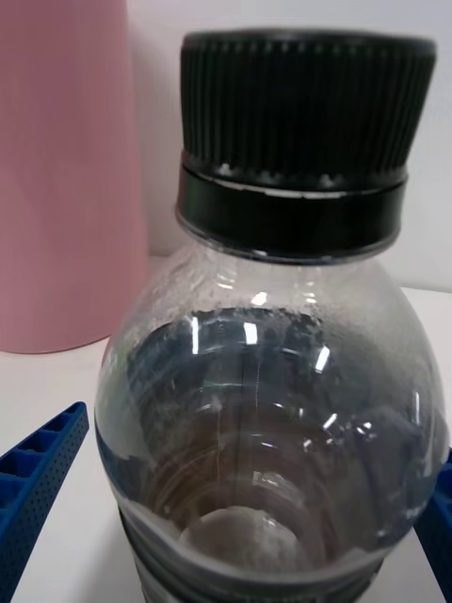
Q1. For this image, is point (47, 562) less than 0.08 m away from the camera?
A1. no

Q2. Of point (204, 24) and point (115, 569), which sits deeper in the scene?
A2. point (204, 24)

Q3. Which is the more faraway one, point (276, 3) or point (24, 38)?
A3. point (276, 3)

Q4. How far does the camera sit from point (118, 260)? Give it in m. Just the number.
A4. 0.257

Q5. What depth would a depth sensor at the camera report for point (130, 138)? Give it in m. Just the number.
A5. 0.244

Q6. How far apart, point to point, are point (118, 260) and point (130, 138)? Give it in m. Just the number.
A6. 0.082

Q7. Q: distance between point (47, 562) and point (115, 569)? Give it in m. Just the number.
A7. 0.029

